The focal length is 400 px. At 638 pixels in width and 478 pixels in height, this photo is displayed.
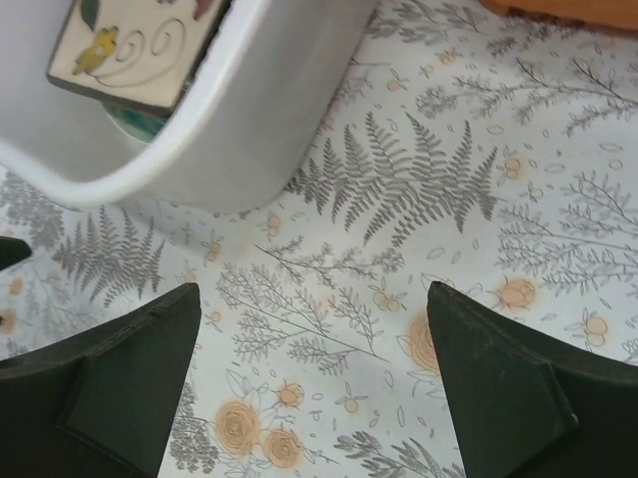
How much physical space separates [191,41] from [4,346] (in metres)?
0.414

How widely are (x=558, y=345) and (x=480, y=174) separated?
200 millimetres

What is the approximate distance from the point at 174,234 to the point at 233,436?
0.180 m

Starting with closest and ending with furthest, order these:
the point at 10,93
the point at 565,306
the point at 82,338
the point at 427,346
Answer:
the point at 82,338, the point at 565,306, the point at 427,346, the point at 10,93

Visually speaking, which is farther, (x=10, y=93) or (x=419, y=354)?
(x=10, y=93)

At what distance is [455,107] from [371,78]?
70mm

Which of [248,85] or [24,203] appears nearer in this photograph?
[248,85]

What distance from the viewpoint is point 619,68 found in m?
0.246

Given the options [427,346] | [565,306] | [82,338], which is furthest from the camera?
[427,346]

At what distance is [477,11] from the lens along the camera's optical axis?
11.29 inches

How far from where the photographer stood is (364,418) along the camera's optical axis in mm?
273

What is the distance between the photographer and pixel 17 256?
275 millimetres

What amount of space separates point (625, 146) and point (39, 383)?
0.298 m

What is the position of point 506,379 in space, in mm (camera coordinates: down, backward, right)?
(31, -88, 41)

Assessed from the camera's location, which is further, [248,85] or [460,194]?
[460,194]

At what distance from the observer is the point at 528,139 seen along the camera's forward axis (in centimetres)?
26.0

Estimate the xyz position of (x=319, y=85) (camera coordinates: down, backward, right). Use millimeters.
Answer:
(-105, -275, 0)

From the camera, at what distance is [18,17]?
0.320 m

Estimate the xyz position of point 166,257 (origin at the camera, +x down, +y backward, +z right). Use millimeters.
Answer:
(17, -365, -139)

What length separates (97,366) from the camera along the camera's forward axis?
0.080 m

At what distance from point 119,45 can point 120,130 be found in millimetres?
125

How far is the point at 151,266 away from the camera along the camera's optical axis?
1.215 feet

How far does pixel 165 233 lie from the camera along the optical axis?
14.56 inches
